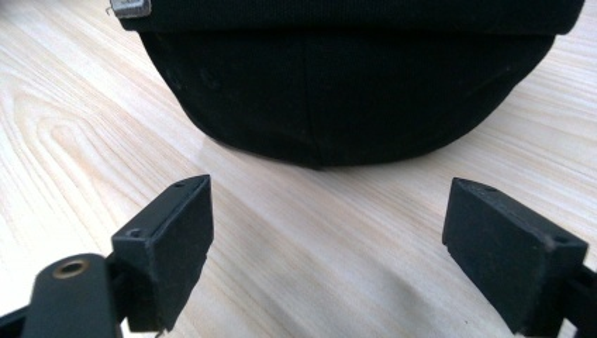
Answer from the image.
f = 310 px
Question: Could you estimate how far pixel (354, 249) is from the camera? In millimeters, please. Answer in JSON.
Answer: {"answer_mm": 127}

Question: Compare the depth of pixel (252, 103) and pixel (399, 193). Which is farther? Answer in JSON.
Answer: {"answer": "pixel (399, 193)"}

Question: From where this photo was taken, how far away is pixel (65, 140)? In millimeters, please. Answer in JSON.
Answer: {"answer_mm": 175}

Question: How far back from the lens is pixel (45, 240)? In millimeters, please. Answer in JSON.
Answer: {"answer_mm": 135}

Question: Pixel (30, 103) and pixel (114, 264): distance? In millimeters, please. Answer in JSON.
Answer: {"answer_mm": 201}

